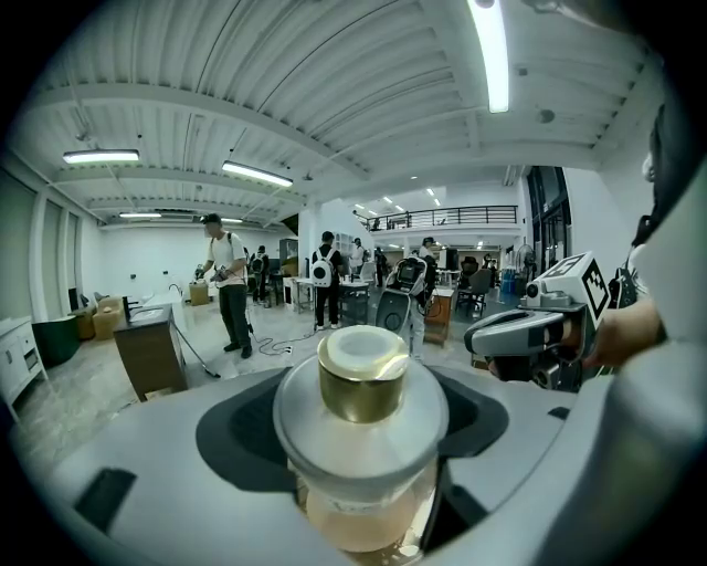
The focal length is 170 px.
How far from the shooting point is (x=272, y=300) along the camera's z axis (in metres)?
4.640

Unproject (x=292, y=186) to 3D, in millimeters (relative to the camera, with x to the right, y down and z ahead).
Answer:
(-1485, -2252, 3398)

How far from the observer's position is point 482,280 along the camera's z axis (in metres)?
2.386

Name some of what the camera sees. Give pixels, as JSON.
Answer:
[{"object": "small container", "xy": [359, 381]}]

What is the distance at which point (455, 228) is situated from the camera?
6731 millimetres

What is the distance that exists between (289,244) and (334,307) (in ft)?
10.540

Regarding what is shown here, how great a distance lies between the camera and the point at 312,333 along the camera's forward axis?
2.708m

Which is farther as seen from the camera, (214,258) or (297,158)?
(297,158)

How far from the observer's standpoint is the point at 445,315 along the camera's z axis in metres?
2.161

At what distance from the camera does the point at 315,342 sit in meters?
2.380

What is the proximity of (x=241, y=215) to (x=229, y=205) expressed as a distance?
48.0cm

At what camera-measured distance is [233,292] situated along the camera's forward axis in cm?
175.0

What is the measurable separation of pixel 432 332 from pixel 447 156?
275.1 cm

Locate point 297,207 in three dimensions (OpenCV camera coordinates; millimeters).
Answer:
(-1652, -2150, 4310)

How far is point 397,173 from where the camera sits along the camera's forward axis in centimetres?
257.9

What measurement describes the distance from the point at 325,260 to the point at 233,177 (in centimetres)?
278.6

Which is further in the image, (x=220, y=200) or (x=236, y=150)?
(x=220, y=200)
